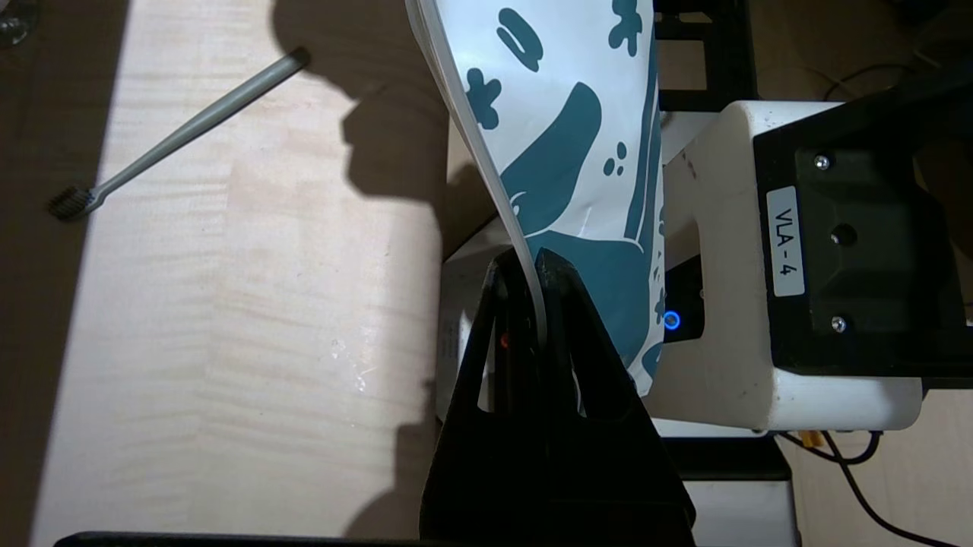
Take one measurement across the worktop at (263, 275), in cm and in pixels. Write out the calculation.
True size ≈ 21.0 cm
Opposite edges: (81, 267), (438, 283)
Apparent size = √((438 - 81)² + (283 - 267)²) = 357 px
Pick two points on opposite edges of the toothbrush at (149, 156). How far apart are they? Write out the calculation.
True size ≈ 17.7 cm
Opposite edges: (53, 216), (310, 59)
Apparent size = √((310 - 53)² + (216 - 59)²) = 301 px
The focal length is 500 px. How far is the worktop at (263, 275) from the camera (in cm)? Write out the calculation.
Distance from the camera = focal length · true size / apparent size = 500 · 21.0 / 357 = 29.4 cm
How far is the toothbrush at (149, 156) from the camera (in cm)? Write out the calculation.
Distance from the camera = focal length · true size / apparent size = 500 · 17.7 / 301 = 29.4 cm
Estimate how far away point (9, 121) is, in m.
0.298
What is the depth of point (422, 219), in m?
0.318
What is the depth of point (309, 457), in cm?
28.0
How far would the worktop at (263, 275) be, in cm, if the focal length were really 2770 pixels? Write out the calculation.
Distance from the camera = focal length · true size / apparent size = 2770 · 21.0 / 357 = 162.9 cm
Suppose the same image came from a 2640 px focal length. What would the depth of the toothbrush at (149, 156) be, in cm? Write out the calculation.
Distance from the camera = focal length · true size / apparent size = 2640 · 17.7 / 301 = 155.2 cm
